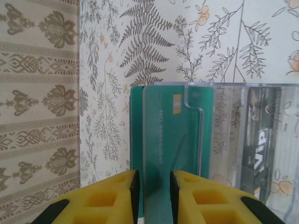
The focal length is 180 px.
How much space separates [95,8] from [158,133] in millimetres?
302

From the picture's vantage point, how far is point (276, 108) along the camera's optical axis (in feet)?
0.504

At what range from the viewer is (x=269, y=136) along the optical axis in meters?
0.159

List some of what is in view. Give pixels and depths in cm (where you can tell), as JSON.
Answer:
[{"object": "clear stand", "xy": [243, 140]}, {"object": "teal card", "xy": [161, 135], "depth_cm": 9.5}]

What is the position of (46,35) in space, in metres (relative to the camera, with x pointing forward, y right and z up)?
(0.342, -0.198, 0.147)

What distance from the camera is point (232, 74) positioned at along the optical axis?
17.6 centimetres

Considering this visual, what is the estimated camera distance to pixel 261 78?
6.28 inches

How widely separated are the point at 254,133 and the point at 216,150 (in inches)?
1.63

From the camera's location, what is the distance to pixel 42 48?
1.120 ft

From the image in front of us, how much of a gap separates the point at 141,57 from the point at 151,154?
186mm

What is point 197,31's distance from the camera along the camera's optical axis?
0.194m

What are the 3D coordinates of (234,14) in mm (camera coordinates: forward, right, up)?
(168, 78, 91)

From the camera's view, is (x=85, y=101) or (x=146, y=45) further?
(x=85, y=101)

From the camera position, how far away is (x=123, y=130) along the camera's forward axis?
29.2cm

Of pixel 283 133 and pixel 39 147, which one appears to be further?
pixel 39 147

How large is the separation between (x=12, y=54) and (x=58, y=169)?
254mm

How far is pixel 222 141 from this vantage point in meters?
0.184

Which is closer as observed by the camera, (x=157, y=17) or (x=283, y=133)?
(x=283, y=133)
